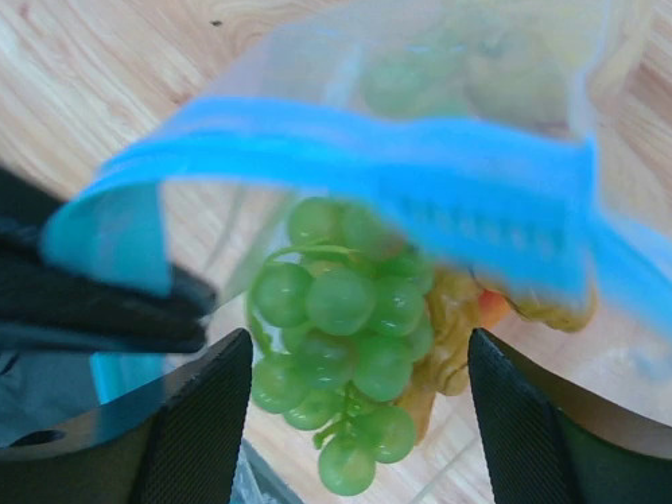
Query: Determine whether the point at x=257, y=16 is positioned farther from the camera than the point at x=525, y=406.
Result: Yes.
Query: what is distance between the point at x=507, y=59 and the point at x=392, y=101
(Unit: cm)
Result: 5.7cm.
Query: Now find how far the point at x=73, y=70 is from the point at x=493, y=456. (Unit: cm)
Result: 31.9cm.
